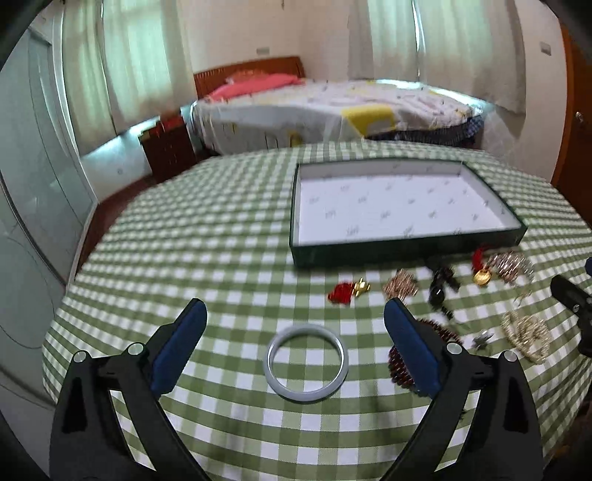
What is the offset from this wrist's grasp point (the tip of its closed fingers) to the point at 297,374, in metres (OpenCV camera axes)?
(0.001, 0.076, 0.031)

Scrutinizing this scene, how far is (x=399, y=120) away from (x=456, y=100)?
104.6 centimetres

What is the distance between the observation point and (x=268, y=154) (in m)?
0.523

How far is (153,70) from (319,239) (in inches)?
97.88

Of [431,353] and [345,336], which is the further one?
[345,336]

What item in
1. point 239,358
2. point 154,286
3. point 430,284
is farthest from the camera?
point 154,286

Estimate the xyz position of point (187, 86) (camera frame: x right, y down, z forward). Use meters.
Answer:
(-1.095, -1.526, 1.723)

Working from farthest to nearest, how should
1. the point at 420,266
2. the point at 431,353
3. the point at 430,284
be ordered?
the point at 420,266, the point at 430,284, the point at 431,353

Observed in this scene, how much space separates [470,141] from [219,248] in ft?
6.204

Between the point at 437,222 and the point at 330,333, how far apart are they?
0.708ft

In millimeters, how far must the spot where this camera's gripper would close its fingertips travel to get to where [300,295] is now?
96

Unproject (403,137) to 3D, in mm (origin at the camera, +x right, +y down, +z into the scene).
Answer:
(380, -356, 687)

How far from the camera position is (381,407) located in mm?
129

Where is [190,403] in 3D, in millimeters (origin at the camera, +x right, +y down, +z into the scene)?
(-92, 144, 143)

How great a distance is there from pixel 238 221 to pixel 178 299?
0.490ft

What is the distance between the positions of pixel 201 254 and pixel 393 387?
0.888 feet

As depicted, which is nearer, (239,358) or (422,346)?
(422,346)

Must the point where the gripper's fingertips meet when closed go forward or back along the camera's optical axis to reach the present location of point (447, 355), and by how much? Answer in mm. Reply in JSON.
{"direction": "back", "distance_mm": 70}

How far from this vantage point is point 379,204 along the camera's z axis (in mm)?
317

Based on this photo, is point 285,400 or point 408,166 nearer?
point 285,400

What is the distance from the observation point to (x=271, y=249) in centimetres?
27.9

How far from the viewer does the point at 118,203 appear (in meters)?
1.805

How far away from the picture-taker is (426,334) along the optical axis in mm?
74

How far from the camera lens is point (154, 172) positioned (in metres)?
1.786

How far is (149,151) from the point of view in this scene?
1644 millimetres

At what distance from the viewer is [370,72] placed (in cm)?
161.5

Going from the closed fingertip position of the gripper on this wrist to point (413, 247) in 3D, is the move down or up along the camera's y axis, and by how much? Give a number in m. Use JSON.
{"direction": "up", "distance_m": 0.025}
